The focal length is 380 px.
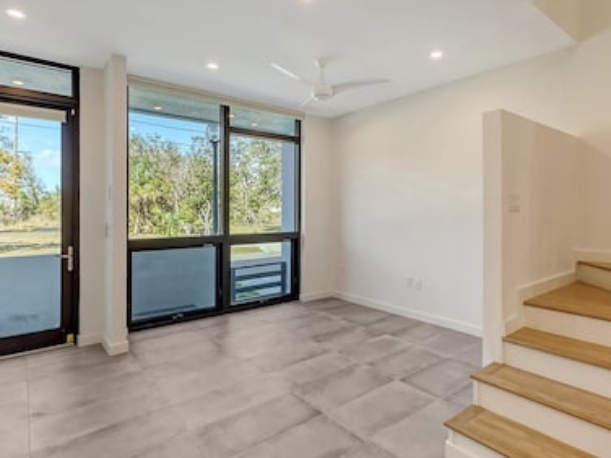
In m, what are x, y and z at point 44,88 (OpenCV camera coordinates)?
(-2.72, -1.48, 3.91)

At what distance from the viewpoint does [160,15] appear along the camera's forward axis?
2927 millimetres

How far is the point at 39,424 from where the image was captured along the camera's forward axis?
267 centimetres

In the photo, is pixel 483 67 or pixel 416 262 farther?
pixel 416 262

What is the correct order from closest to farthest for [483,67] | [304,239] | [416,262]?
[483,67]
[416,262]
[304,239]

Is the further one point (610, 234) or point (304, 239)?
point (304, 239)

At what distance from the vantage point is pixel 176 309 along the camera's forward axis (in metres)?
5.00

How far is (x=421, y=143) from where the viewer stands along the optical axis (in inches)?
190

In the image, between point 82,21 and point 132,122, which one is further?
point 132,122

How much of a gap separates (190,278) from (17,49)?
3.09 metres

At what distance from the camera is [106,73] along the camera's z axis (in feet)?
13.2

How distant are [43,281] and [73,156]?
1.35 meters

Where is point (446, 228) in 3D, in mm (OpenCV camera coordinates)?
(1743, -26, 4628)

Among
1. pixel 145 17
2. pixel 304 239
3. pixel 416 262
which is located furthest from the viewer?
pixel 304 239

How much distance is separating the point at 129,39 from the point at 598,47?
4.32 meters

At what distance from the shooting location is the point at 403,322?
4910 mm

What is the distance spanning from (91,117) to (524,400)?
15.2 ft

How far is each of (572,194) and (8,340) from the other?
18.5 ft

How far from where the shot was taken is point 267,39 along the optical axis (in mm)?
3320

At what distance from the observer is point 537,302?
8.87ft

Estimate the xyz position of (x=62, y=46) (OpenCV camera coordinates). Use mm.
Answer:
(-2295, -1743, 3513)

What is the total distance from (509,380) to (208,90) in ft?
14.5

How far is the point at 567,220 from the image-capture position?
338cm
